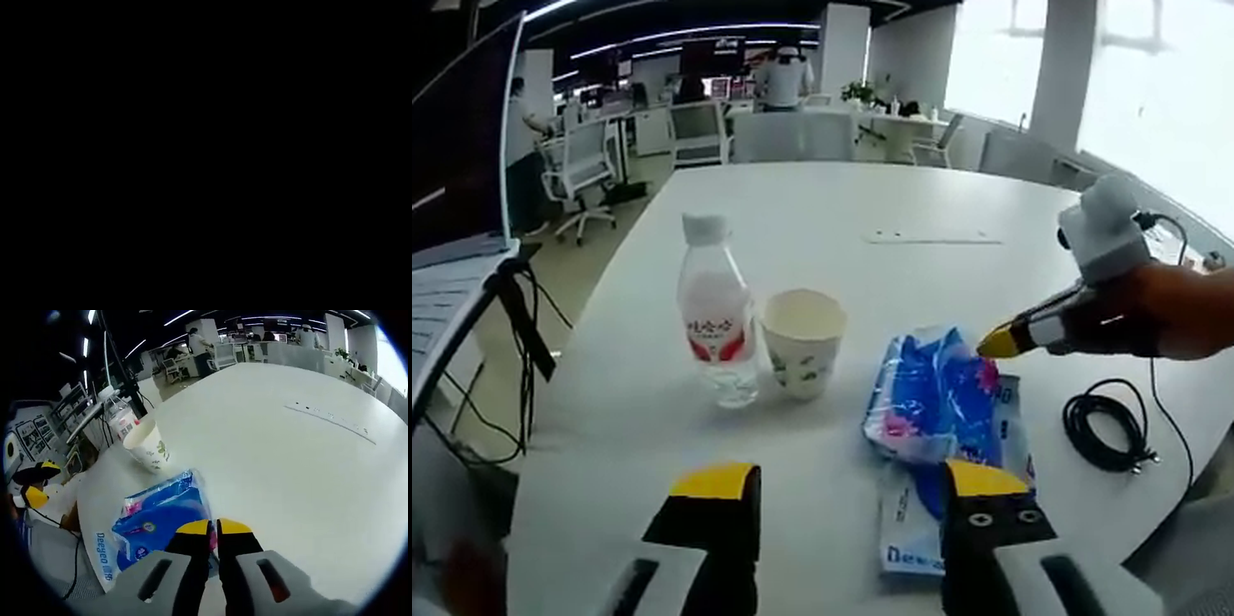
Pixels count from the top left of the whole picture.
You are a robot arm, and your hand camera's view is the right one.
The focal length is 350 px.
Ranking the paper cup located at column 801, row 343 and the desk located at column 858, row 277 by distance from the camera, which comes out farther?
I think the desk.
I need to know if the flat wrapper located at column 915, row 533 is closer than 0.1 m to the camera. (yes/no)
no
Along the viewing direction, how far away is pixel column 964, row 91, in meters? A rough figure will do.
Its depth is about 3.54 m.
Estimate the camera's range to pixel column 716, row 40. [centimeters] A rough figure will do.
Roughly 243 cm from the viewpoint.
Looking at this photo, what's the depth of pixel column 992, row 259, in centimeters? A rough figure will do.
About 57 cm.
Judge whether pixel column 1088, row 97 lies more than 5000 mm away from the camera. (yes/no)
no
